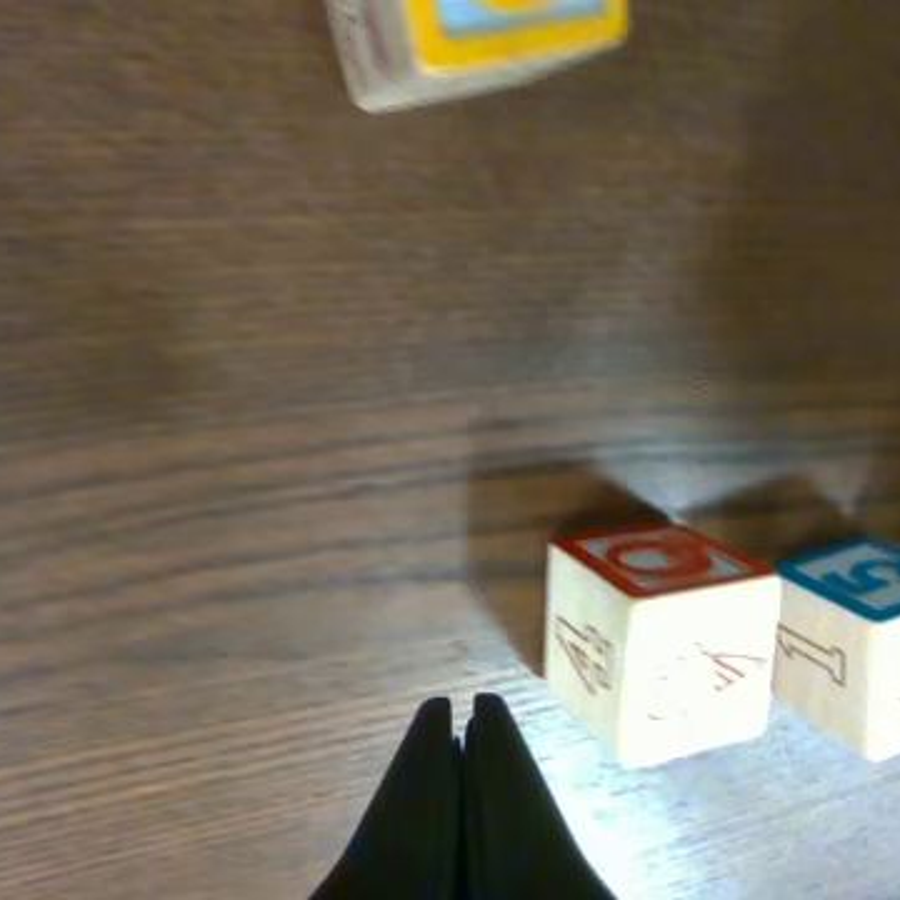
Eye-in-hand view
Suppose the yellow-faced cube seen at 431,51 was accidentally set down in the block seen at 658,596's spot. To return it, should it go right or left in this view? Answer: left
For a person standing opposite the camera and facing it, which side of the yellow-faced cube seen at 431,51 is the block seen at 658,596 on from their point of view, left or right? Answer: left
